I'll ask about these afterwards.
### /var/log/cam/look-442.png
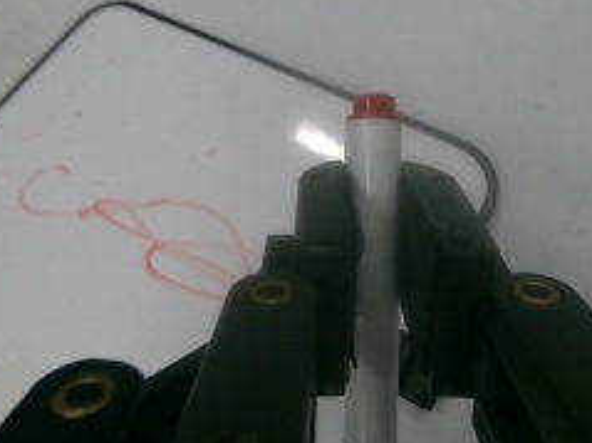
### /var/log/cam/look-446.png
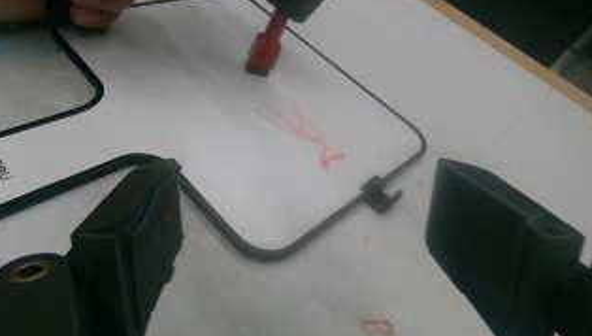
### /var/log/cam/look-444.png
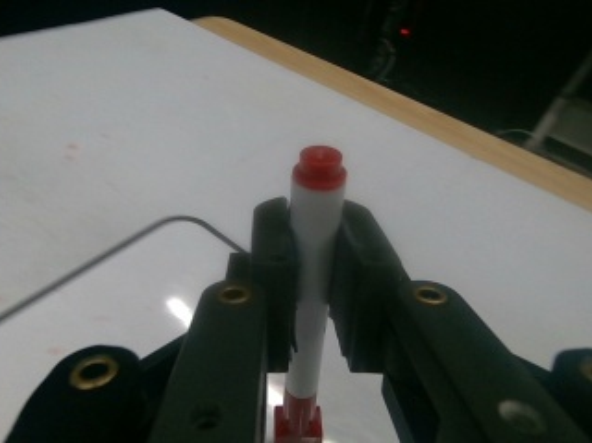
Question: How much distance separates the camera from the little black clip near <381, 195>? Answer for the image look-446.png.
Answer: The depth is 226 millimeters.

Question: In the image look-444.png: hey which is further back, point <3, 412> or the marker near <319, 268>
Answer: Point <3, 412>, by depth.

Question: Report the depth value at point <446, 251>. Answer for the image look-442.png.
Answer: Roughly 75 millimeters from the viewpoint.

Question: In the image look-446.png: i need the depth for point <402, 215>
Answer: About 228 millimeters from the camera.

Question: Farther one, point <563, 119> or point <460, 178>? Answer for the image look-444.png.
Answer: Point <563, 119> is more distant.

